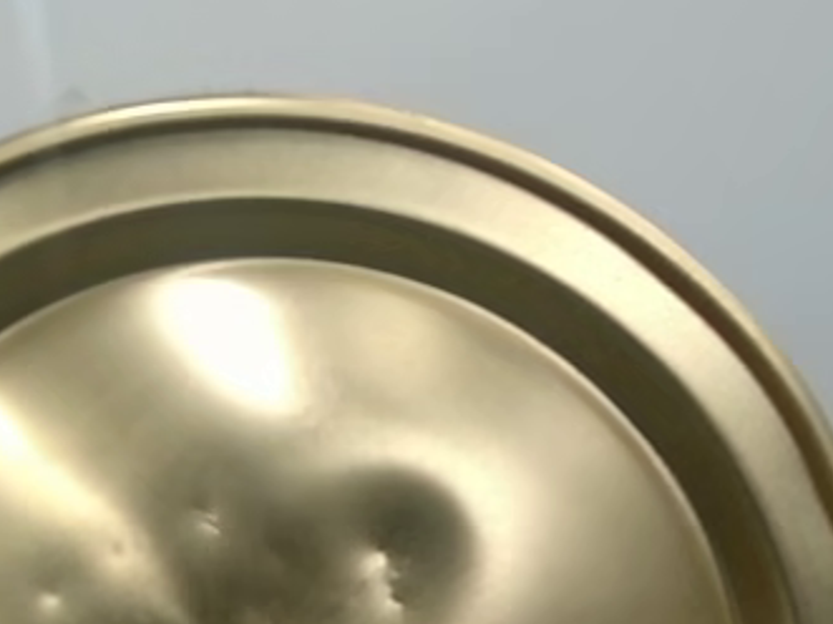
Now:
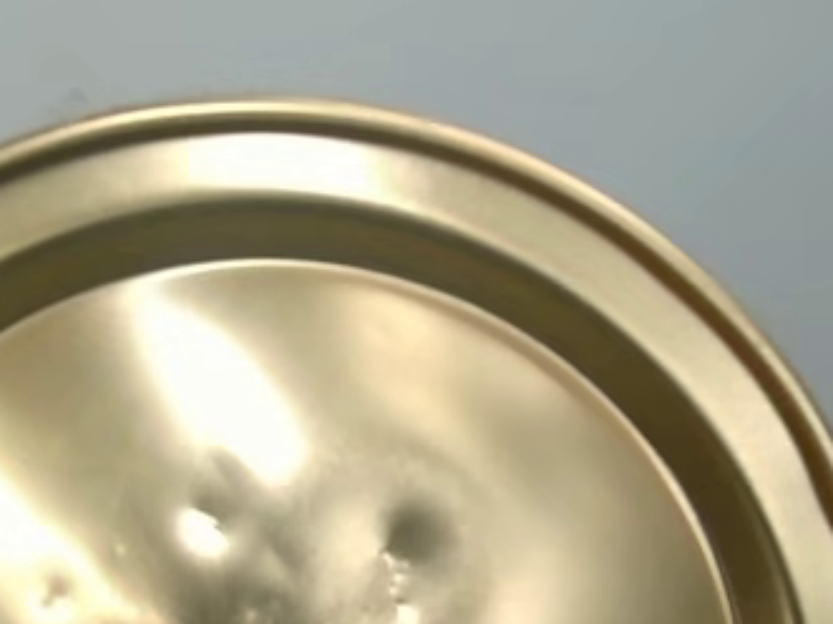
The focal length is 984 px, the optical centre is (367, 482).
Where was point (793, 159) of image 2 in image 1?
out of view
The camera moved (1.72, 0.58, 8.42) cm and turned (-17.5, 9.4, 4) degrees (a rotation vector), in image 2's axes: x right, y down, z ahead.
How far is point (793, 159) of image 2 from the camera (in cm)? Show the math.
Match in image 1: out of view, so can't triangulate
Depth by eye ≈ 33.6 cm
